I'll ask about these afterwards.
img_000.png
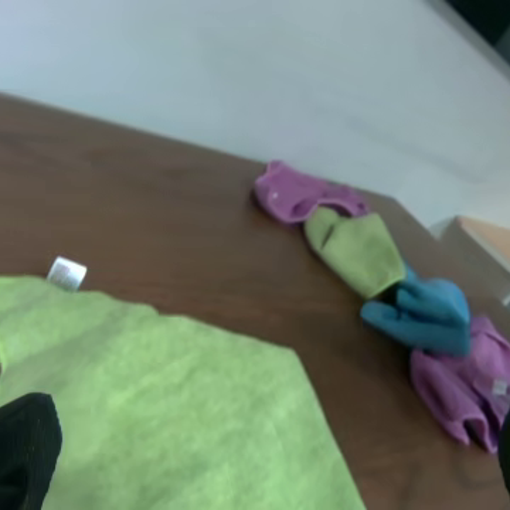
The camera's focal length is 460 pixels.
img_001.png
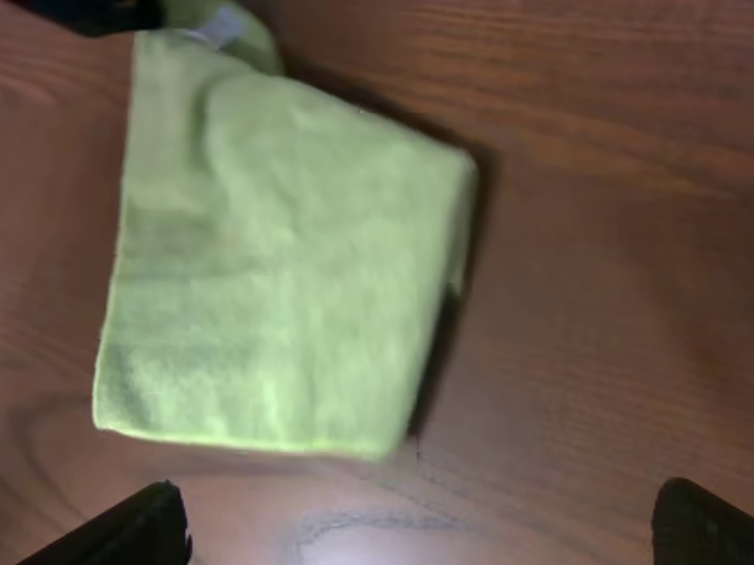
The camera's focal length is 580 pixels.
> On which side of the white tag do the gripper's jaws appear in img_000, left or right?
right
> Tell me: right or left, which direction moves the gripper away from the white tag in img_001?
right
